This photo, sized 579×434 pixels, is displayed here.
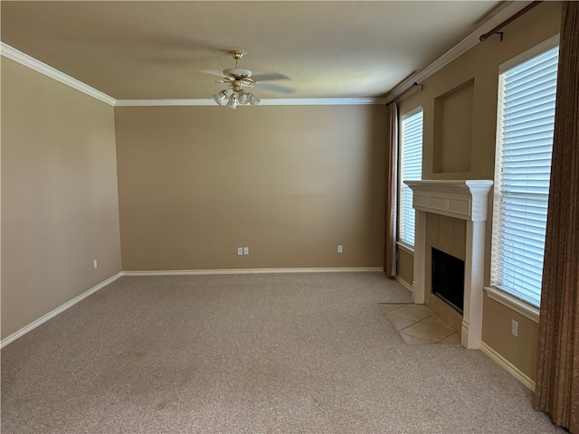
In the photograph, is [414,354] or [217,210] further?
[217,210]

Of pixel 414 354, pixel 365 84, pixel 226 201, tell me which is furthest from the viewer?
pixel 226 201

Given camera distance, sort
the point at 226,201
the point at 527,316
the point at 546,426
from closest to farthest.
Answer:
1. the point at 546,426
2. the point at 527,316
3. the point at 226,201

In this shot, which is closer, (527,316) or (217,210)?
(527,316)

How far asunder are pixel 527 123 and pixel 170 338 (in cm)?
344

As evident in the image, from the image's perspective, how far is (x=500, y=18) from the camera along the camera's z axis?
8.68 feet

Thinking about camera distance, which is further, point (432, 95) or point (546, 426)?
point (432, 95)

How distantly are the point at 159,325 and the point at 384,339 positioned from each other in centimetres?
224

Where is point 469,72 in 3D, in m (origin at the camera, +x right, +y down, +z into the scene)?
(1.61, -1.29, 3.18)

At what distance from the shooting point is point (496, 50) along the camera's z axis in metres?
2.80

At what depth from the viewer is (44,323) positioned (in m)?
3.75

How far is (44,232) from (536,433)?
14.8ft

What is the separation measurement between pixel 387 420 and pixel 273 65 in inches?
133

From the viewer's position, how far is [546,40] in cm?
228

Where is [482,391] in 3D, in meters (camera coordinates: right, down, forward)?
(1.34, 1.20, 2.46)

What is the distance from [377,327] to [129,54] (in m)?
3.61

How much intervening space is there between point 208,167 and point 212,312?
8.07 feet

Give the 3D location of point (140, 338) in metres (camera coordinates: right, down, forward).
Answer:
(-1.41, 1.15, 3.38)

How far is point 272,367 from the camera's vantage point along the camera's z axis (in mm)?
2812

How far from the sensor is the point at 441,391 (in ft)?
8.06

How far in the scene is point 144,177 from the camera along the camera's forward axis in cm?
560

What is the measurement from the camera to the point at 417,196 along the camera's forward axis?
4074mm

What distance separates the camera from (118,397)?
2.43 m
